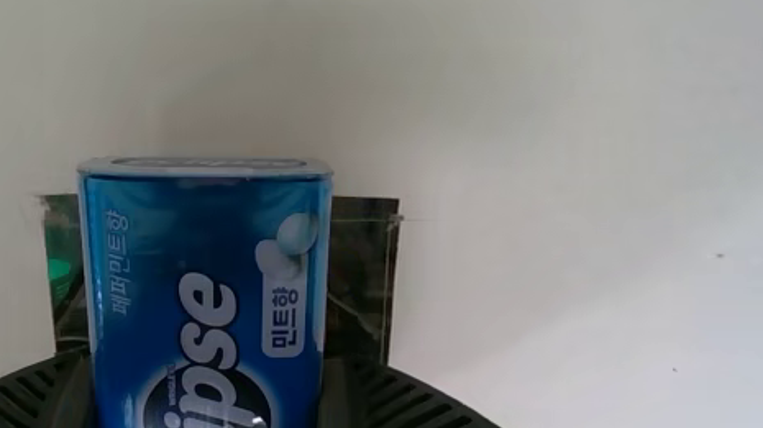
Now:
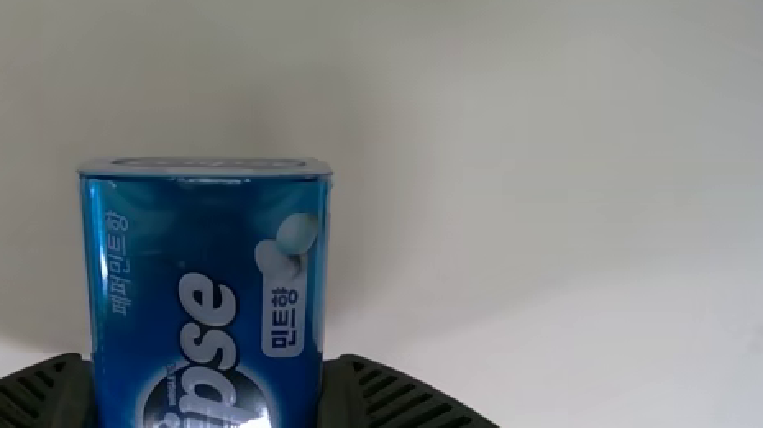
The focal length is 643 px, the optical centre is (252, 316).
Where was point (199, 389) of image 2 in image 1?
moved
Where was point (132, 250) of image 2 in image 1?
moved
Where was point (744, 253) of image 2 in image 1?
out of view
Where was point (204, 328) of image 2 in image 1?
moved
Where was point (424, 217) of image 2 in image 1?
out of view
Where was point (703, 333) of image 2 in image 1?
out of view
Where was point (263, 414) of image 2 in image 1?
moved
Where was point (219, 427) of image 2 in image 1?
moved
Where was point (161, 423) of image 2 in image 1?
moved
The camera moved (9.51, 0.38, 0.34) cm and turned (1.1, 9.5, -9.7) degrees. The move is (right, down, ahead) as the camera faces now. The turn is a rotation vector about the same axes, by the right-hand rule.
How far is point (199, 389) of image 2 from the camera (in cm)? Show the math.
Match in image 1: it moved, so can't triangulate
Depth by eye ≈ 10.7 cm
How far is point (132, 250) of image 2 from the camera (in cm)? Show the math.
Match in image 1: it moved, so can't triangulate
Depth by eye ≈ 9.9 cm
